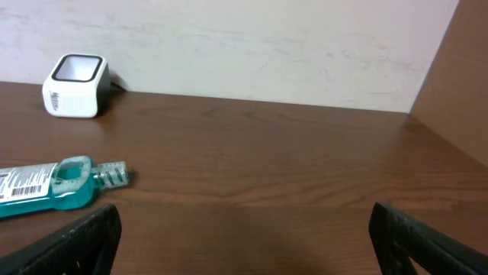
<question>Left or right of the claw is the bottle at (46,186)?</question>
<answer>left</answer>
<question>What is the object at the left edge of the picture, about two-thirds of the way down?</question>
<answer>A teal bottle lying down</answer>
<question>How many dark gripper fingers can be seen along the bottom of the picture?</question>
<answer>There are two dark gripper fingers.</answer>
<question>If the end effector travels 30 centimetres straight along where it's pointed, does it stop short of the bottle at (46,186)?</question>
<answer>no</answer>
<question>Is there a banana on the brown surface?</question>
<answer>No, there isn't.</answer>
